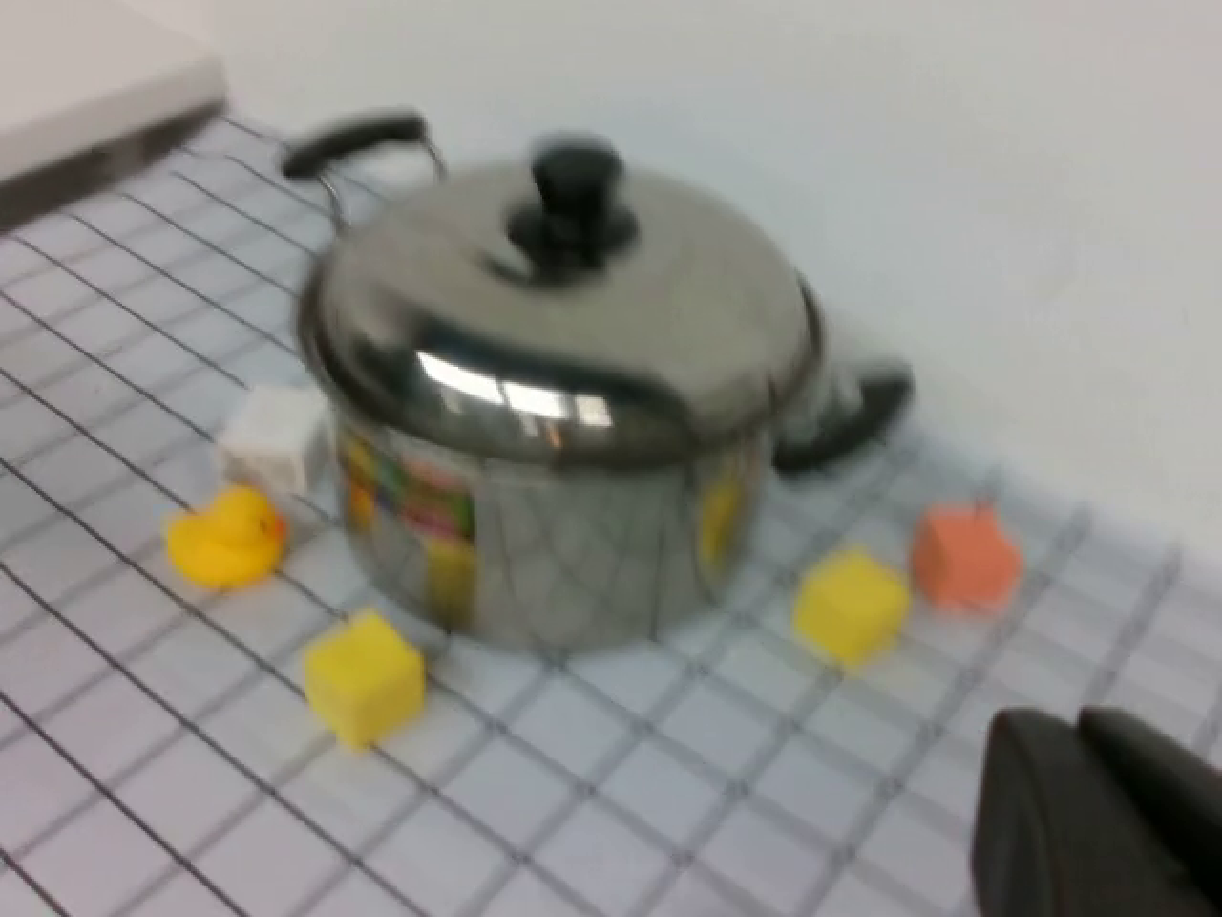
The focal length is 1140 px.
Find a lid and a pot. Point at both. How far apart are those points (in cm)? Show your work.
Lid: at (562, 310), depth: about 43.2 cm
Pot: at (566, 358), depth: about 41.4 cm
Difference across the image: about 2.0 cm
Depth difference = 43.2 - 41.4 = 1.8 cm
Total distance = sqrt(difference across the image^2 + depth difference^2) = sqrt(2.0^2 + 1.8^2) = 2.7 cm
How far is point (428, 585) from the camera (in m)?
0.47
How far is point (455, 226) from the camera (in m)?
0.47
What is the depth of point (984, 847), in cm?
11.5
